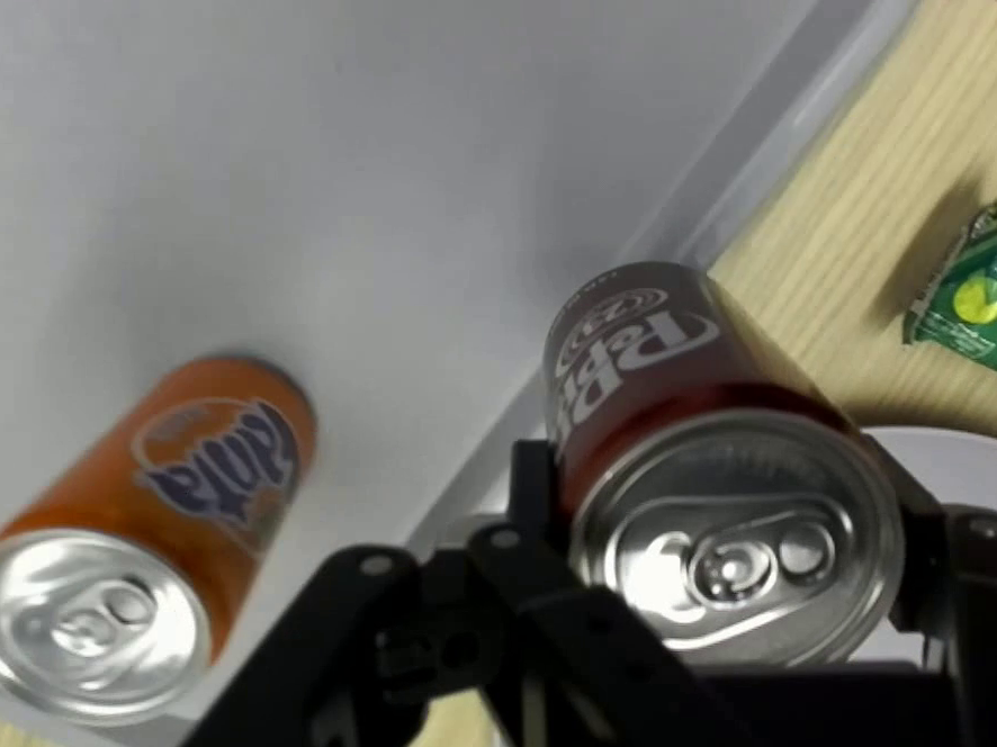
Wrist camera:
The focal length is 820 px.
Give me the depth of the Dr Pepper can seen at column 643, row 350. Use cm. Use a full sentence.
The Dr Pepper can seen at column 643, row 350 is at a depth of 16.0 cm.
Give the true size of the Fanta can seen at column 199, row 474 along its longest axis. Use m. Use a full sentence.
In the real world, the longest dimension of the Fanta can seen at column 199, row 474 is about 0.114 m.
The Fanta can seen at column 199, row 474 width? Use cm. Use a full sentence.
The Fanta can seen at column 199, row 474 has a width of 5.5 cm.
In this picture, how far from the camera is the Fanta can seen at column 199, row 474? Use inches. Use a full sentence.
In this image, the depth of the Fanta can seen at column 199, row 474 is roughly 8.0 in.
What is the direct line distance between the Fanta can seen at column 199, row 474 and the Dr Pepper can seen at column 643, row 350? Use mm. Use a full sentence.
The estimated distance from the Dr Pepper can seen at column 643, row 350 to the Fanta can seen at column 199, row 474 is 116 mm.
